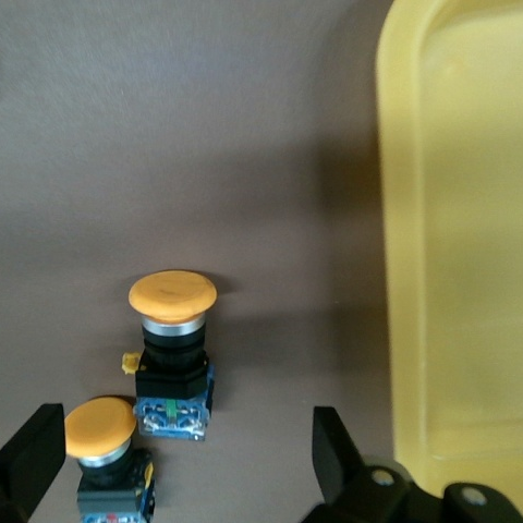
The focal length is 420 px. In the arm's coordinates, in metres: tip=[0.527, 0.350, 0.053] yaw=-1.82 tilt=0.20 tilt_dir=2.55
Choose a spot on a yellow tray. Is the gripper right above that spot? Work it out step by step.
Yellow tray: at (472, 71)
Spot straight below the gripper: (201, 377)
Gap right in the picture ~ 0.111 m
Gap up in the picture ~ 0.128 m
Picture right, in the arm's axes = (cos(yaw), sin(yaw)) = (cos(-1.82), sin(-1.82)) = (-0.247, -0.969)
Picture up, in the arm's axes = (-sin(yaw), cos(yaw)) = (0.969, -0.247)
Move = gap right * picture right + gap up * picture up = 0.111 * (-0.247, -0.969) + 0.128 * (0.969, -0.247) = (0.097, -0.139) m
Goal = tip + move = (0.527, 0.350) + (0.097, -0.139) = (0.624, 0.211) m
Length of the move = sqrt(0.097**2 + (-0.139)**2) = 0.169 m
Lined up (within 0.02 m)? 0.169 >= 0.02, so no
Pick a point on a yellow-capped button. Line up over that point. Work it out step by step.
Yellow-capped button: at (101, 424)
Spot straight below the gripper: (201, 377)
Gap right in the picture ~ -0.051 m
Gap up in the picture ~ -0.032 m
Picture right, in the arm's axes = (cos(yaw), sin(yaw)) = (cos(-1.82), sin(-1.82)) = (-0.247, -0.969)
Picture up, in the arm's axes = (-sin(yaw), cos(yaw)) = (0.969, -0.247)
Move = gap right * picture right + gap up * picture up = -0.051 * (-0.247, -0.969) + (-0.032) * (0.969, -0.247) = (-0.018, 0.057) m
Goal = tip + move = (0.527, 0.350) + (-0.018, 0.057) = (0.509, 0.407) m
Length of the move = sqrt((-0.018)**2 + 0.057**2) = 0.060 m
Lined up to begin with (within 0.02 m)? 0.060 >= 0.02, so no
